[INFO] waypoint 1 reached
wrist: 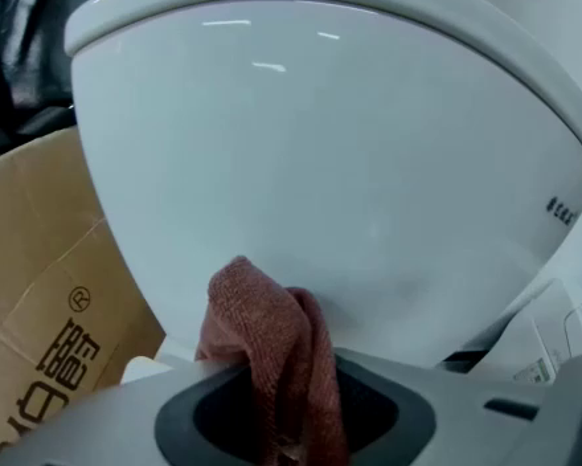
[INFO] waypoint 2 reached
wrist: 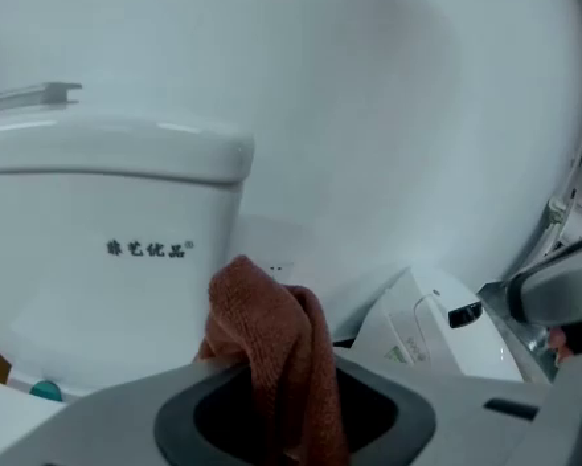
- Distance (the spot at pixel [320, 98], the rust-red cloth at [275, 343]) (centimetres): 32
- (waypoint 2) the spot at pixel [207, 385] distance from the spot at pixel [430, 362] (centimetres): 51
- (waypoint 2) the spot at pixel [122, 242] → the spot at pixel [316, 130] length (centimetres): 30
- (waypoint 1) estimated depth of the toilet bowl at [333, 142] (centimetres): 8
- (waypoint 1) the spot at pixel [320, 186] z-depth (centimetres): 9
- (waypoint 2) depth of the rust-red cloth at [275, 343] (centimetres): 7
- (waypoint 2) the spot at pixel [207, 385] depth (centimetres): 6
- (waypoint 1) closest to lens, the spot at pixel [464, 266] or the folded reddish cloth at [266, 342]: folded reddish cloth at [266, 342]
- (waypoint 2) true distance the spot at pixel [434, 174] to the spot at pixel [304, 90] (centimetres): 35
